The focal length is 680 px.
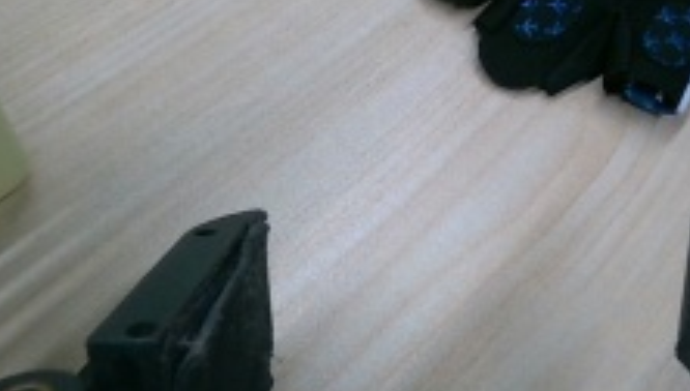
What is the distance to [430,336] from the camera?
0.122 m

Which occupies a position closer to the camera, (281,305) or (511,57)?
(281,305)

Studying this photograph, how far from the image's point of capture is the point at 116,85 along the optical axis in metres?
0.147

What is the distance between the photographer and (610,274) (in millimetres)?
130

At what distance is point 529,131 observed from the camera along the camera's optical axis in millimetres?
146

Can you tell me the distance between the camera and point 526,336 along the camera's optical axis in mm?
123

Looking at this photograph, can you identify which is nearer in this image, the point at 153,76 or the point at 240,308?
the point at 240,308

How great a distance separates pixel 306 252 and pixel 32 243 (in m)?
0.048

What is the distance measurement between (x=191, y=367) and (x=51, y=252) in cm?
6.9

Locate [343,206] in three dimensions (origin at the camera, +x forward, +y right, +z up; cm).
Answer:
(13.5, 0.0, -0.2)

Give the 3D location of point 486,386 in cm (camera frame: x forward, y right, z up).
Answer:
(11.8, 2.5, -3.4)

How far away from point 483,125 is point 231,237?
77 mm

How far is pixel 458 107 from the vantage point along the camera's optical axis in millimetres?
149

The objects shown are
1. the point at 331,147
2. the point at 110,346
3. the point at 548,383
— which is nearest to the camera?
the point at 110,346

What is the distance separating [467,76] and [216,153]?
5.9 cm

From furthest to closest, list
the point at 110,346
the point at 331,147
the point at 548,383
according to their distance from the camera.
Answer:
the point at 331,147, the point at 548,383, the point at 110,346

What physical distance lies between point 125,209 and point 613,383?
9.6cm

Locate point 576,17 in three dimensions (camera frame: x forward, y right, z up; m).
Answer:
(0.153, 0.054, 0.042)

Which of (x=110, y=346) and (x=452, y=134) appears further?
(x=452, y=134)

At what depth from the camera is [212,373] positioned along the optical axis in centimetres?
7.4

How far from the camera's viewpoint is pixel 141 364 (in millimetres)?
65

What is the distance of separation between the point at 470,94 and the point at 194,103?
60 millimetres

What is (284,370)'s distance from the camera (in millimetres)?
118
